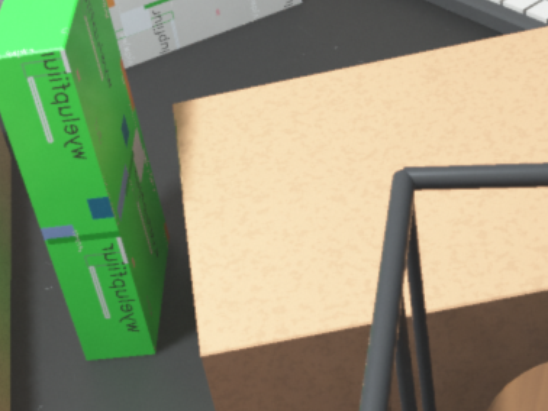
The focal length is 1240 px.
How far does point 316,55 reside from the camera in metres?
0.796

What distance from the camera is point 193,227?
0.548 m

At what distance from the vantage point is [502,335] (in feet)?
1.633

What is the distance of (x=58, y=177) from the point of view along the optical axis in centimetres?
53.6

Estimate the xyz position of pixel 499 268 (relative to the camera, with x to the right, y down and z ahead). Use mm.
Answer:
(89, 25, 498)

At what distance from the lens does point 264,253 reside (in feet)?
1.729

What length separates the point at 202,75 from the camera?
79.9 cm

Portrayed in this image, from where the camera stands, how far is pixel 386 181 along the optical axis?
553 millimetres

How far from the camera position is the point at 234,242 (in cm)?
53.6

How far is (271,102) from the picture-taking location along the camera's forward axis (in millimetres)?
618

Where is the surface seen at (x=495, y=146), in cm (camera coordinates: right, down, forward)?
(9.8, -2.6, 56.1)
